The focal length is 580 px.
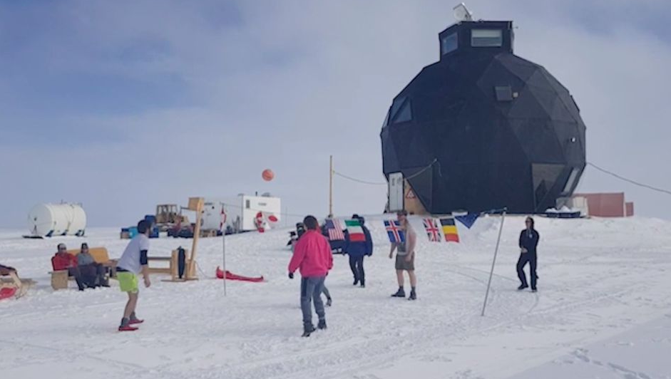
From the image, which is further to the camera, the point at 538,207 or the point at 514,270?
the point at 538,207

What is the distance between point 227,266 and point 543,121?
17642mm

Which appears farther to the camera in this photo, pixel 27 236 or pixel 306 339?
pixel 27 236

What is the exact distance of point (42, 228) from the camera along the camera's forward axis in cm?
3461

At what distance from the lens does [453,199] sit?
2726cm

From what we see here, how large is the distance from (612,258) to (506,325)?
11.9 m

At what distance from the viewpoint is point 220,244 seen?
23.3m

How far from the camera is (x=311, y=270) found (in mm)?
7491

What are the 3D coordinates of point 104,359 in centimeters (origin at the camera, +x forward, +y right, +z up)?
(610, -240, -177)

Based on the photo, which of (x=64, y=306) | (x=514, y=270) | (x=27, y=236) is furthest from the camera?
(x=27, y=236)

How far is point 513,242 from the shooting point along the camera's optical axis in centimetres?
2260

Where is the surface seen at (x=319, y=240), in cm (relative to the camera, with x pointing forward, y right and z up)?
(763, -21, -67)

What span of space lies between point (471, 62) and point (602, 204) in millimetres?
13075

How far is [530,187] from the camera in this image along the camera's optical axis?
2677 cm

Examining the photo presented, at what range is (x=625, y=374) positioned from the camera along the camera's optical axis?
201 inches

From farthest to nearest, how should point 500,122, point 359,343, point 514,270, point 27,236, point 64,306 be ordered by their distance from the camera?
point 27,236
point 500,122
point 514,270
point 64,306
point 359,343

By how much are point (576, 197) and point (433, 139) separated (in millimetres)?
10529

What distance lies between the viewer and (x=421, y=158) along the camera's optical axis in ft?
92.6

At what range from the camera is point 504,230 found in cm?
2409

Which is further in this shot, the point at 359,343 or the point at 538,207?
the point at 538,207

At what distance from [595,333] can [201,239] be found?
22.6 metres

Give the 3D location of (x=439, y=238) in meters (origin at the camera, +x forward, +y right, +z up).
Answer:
(12.47, 2.24, -1.05)

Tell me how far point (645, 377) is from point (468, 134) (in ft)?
73.5
